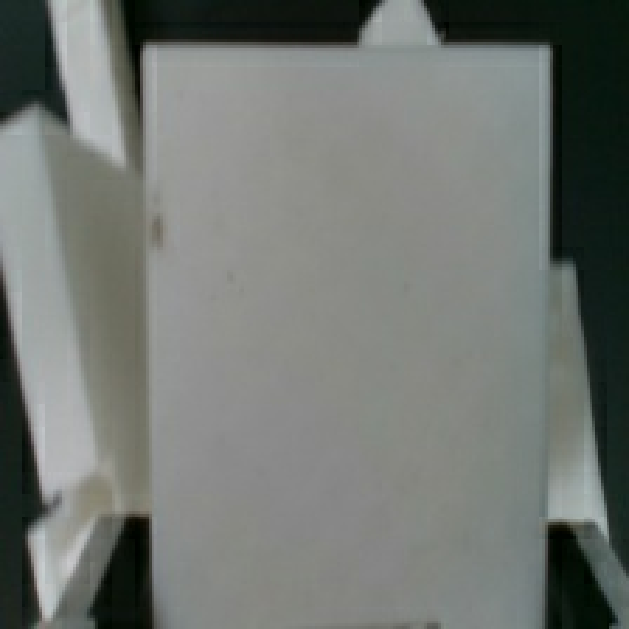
Input: From where this photo was taken, how far away is the point at [15, 374]? (in centimeters)
Output: 22.2 centimeters
Input: From where this photo was taken, how far away is the point at [577, 57]? (in centimeters)
Output: 22.7 centimeters
Input: From where this photo was taken, how far away is the point at [119, 35]? (in centimeters)
Output: 20.8 centimeters
Input: From where this photo was taken, how far away is the point at [7, 99]? (in centimeters)
Output: 21.5 centimeters
Input: From where this photo was taken, how far away is the point at [346, 512]? (in centimeters)
Output: 6.7 centimeters
